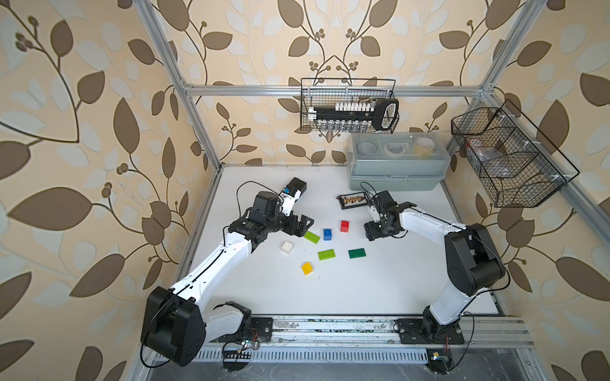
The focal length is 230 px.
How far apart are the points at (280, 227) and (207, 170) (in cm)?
69.5
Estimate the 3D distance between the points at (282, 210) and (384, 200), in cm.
33.7
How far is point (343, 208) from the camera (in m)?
1.054
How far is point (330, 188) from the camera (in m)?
1.134
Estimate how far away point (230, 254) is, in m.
0.510
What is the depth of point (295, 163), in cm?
124.7
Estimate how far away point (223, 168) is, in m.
1.247
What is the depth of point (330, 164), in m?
1.261
